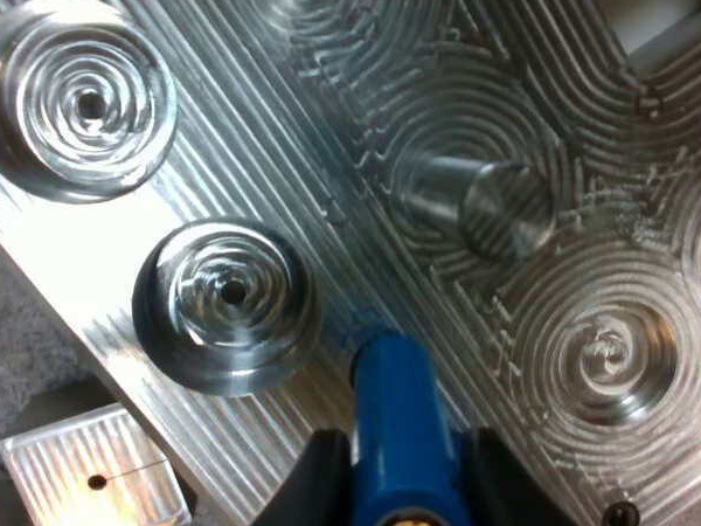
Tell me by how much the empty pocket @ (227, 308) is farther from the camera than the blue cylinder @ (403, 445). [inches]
2.5 inches

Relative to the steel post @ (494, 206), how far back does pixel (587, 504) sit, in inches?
2.4 inches

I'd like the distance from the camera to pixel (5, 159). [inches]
5.8 inches

